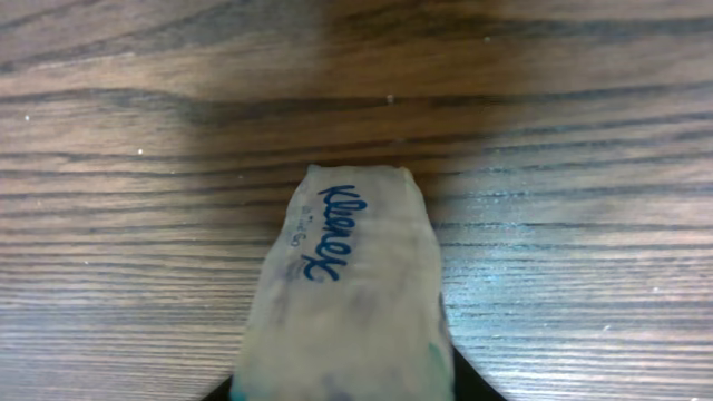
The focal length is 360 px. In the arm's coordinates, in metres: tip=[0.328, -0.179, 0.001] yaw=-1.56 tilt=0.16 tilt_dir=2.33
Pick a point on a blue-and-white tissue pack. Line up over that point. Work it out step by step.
Blue-and-white tissue pack: pixel (348, 340)
Where the gripper would land: (357, 304)
Offset right in the picture: about 0.002 m
Offset up in the picture: about 0.032 m (measured in the arm's xy plane; from this camera angle, the point appears below the landing spot)
Picture right, in the arm's axes = (cos(yaw), sin(yaw)) = (cos(-1.56), sin(-1.56)) = (0.011, -1.000)
Picture up, in the arm's axes = (-sin(yaw), cos(yaw)) = (1.000, 0.011)
Move = offset right * picture right + offset up * picture up = 0.002 * (0.011, -1.000) + 0.032 * (1.000, 0.011) = (0.032, -0.002) m
New position = tip + move = (0.328, -0.179) + (0.032, -0.002) = (0.360, -0.181) m
Length of the move = sqrt(0.032^2 + (-0.002)^2) = 0.032 m
Lined up before moving (within 0.02 m)? 0.032 >= 0.02, so no
